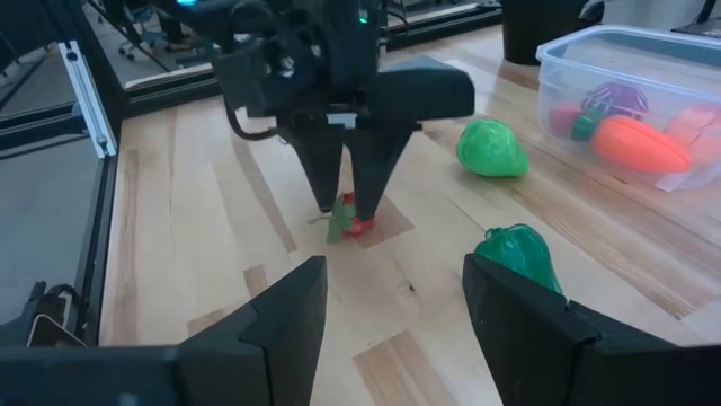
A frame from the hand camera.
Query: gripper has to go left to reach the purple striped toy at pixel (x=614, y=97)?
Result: no
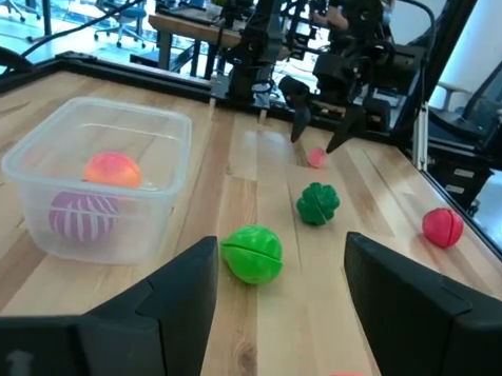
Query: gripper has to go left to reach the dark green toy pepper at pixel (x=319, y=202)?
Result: no
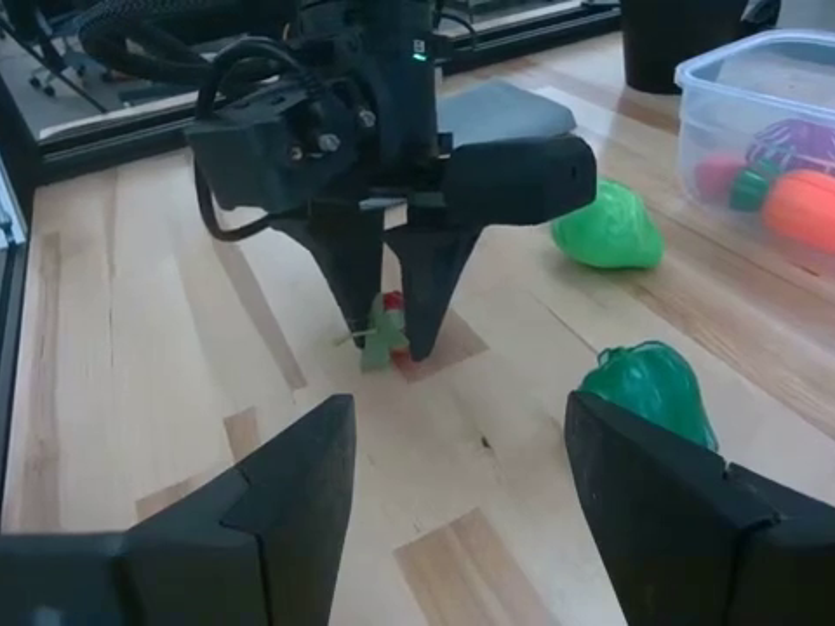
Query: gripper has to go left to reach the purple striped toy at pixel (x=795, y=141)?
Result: no
